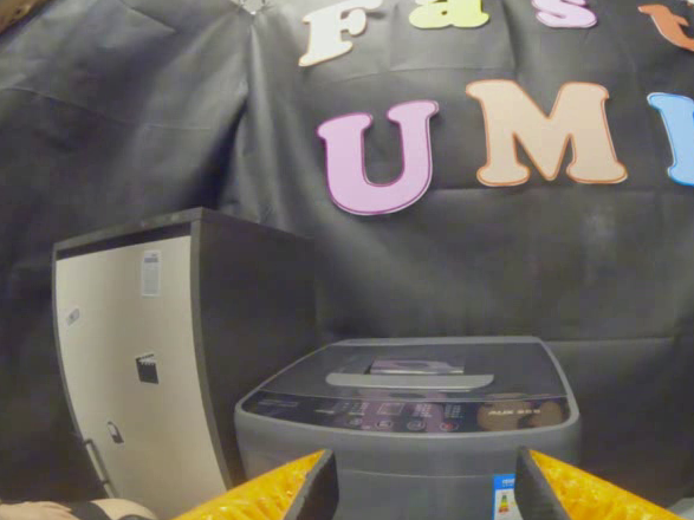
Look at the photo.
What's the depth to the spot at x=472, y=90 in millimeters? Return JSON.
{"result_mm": 749}
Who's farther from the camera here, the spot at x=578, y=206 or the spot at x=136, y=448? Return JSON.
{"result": "spot at x=578, y=206"}
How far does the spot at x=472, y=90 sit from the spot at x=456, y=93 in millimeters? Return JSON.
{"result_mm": 44}
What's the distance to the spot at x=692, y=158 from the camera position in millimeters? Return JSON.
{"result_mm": 594}
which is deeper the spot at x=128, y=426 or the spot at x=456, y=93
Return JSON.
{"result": "spot at x=456, y=93"}
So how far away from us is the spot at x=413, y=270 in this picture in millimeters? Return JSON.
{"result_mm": 818}
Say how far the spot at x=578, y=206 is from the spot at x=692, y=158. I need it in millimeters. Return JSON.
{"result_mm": 347}
